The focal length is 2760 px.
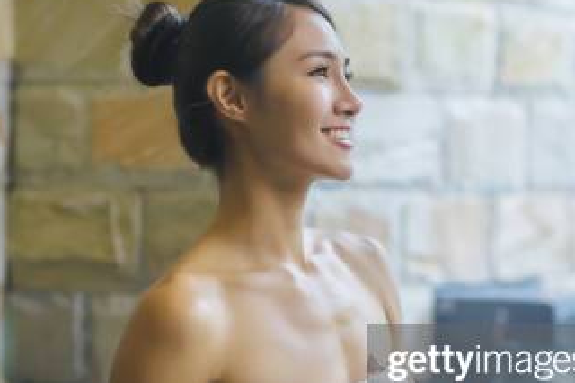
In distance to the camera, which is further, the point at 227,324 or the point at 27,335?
the point at 27,335

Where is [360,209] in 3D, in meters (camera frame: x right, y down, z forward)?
(0.16, 0.04, 6.18)

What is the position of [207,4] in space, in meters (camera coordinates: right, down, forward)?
(-0.11, -0.26, 3.90)

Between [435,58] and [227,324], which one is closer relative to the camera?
[227,324]

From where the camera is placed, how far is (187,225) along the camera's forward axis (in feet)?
19.2

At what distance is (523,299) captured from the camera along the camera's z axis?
6.47 meters

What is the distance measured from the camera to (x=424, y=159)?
21.3 feet

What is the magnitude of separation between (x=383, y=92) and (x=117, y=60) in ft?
2.20

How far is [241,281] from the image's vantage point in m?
3.77

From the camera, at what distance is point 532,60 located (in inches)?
278

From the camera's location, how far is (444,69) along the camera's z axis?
662cm

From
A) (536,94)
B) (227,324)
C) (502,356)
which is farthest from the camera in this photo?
(536,94)

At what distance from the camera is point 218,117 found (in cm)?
388

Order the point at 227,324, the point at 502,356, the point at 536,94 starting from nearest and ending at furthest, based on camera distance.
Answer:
the point at 227,324 < the point at 502,356 < the point at 536,94

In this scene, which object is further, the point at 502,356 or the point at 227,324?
the point at 502,356

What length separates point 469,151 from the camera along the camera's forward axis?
22.2ft

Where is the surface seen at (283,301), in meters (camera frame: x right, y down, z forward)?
(-0.01, 0.15, 3.81)

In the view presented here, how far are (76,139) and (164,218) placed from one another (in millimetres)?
317

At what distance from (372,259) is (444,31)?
2.52m

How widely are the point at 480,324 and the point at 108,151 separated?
3.23 feet

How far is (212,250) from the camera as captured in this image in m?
3.80

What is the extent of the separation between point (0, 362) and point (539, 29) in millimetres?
1782

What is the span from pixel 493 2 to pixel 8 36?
4.45 ft
